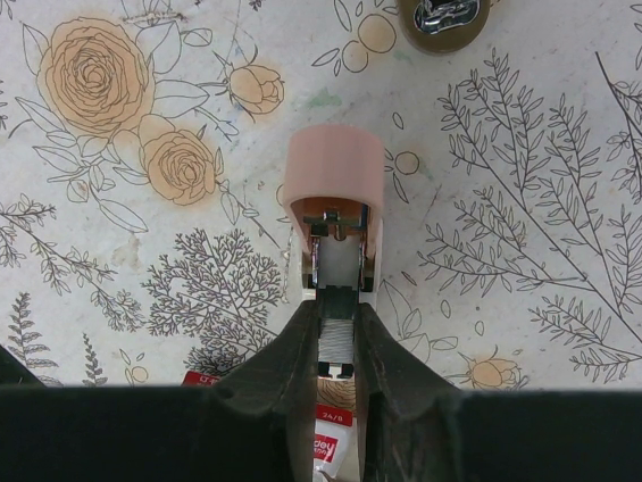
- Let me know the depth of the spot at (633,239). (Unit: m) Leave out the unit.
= 0.154
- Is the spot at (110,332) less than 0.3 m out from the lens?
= yep
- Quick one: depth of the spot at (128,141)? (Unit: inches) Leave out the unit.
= 6.5
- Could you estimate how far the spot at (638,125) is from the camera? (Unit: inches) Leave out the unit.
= 5.7
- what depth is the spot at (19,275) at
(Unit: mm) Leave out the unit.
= 183
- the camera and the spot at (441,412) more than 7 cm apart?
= nope
